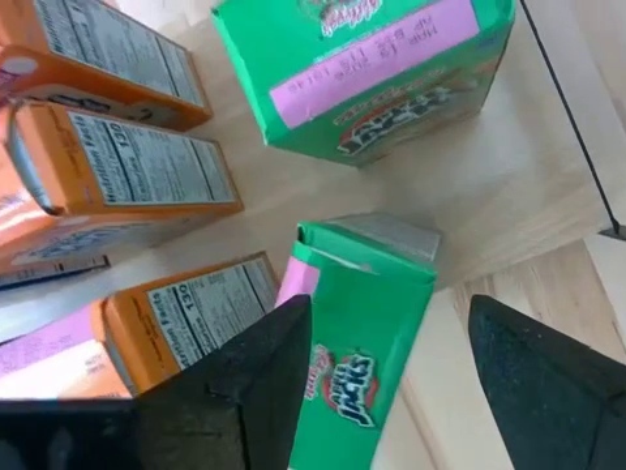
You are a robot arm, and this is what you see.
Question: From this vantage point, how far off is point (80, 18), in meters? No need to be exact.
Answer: Somewhere near 0.17 meters.

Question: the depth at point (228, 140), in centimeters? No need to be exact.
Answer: Point (228, 140) sits about 25 centimeters away.

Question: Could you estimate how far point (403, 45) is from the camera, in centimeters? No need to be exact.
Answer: 10 centimeters, roughly.

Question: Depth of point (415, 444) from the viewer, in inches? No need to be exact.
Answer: I'd say 11 inches.

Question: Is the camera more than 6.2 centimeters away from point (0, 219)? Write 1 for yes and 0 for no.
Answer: 1

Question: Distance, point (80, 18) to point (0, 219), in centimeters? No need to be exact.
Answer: About 9 centimeters apart.

